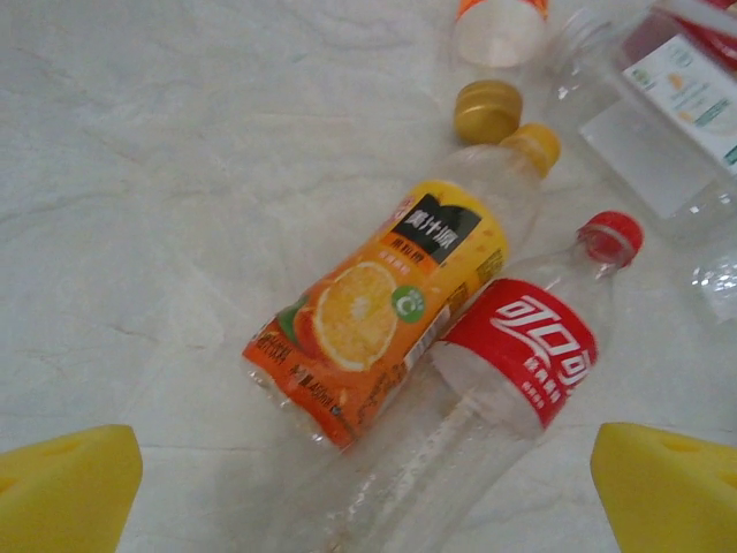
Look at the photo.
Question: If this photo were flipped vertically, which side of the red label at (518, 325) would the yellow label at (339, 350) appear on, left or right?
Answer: left

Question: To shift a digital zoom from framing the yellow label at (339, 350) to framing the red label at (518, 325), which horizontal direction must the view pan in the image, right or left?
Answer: right

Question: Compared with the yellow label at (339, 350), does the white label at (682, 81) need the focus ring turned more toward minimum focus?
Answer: no

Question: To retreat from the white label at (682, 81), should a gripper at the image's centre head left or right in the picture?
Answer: left

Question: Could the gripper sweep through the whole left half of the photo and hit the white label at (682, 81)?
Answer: no

